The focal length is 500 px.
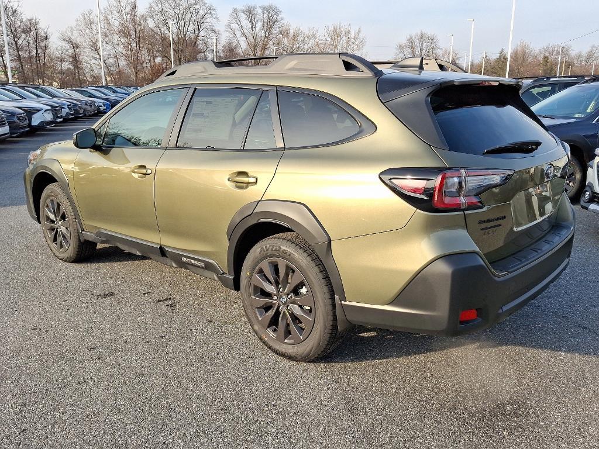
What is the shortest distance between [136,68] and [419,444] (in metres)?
70.2

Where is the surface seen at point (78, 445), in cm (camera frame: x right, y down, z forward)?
(-104, 104, 235)

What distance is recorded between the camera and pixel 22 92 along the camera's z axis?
2033 centimetres

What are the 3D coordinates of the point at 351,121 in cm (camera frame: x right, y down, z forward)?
(29, -57, 279)

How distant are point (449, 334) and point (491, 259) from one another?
1.50 feet

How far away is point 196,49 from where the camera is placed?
7000 centimetres

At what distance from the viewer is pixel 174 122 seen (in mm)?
3744

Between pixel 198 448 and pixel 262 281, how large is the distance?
3.54 feet

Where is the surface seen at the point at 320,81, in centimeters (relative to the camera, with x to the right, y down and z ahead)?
(12, -86, 299)

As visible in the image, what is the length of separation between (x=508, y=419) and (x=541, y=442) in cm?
20

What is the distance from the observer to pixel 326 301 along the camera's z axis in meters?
2.80

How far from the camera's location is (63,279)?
14.7 feet

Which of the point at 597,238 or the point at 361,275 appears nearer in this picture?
the point at 361,275

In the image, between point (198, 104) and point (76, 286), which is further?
point (76, 286)

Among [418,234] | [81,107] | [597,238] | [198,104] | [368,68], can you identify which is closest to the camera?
[418,234]

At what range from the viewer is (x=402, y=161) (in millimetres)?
2504

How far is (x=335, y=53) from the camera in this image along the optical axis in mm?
3100

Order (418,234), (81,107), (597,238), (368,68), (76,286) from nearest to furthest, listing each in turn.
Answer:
(418,234), (368,68), (76,286), (597,238), (81,107)

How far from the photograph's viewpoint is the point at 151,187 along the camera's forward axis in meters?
3.74

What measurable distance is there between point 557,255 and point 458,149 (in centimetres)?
111

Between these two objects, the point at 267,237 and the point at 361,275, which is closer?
the point at 361,275

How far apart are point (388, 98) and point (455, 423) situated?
5.64 ft

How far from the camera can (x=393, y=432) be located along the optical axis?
2.45 meters
